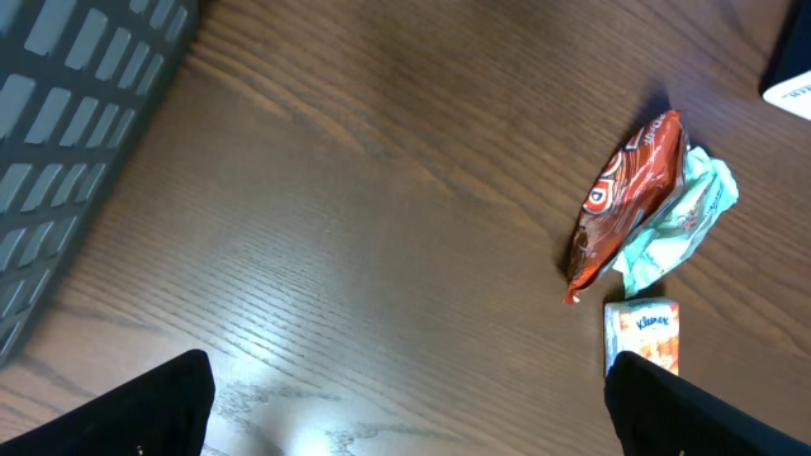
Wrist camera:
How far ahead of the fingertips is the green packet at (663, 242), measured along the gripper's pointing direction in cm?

19.6 cm

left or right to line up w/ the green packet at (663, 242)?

right

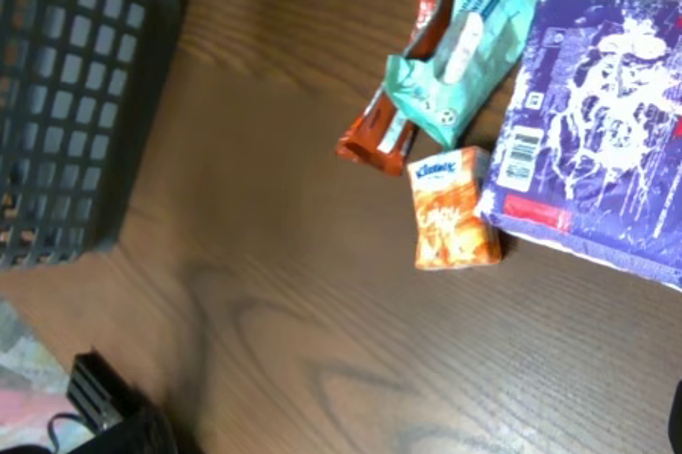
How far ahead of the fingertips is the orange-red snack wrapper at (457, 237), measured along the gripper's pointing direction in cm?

21.1 cm

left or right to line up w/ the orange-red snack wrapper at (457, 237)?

right

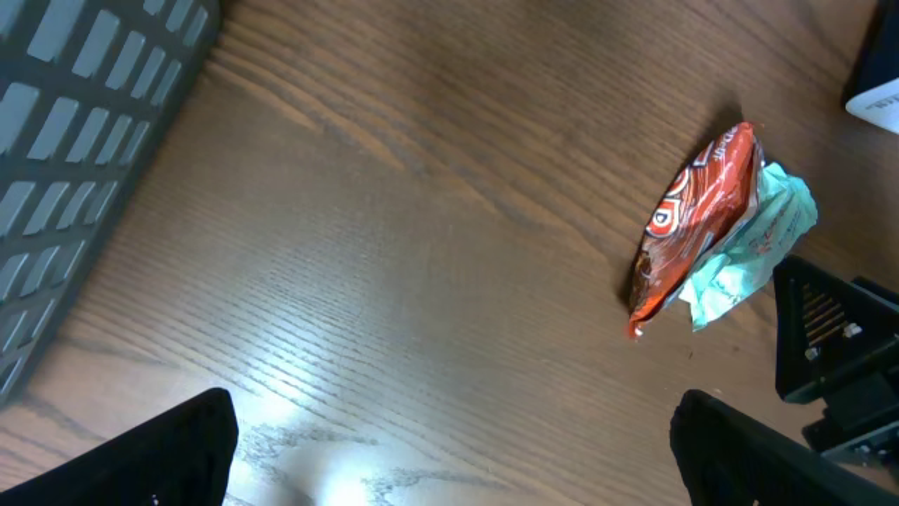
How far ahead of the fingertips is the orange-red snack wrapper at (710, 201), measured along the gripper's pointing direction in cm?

22.5 cm

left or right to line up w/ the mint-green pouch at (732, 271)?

right

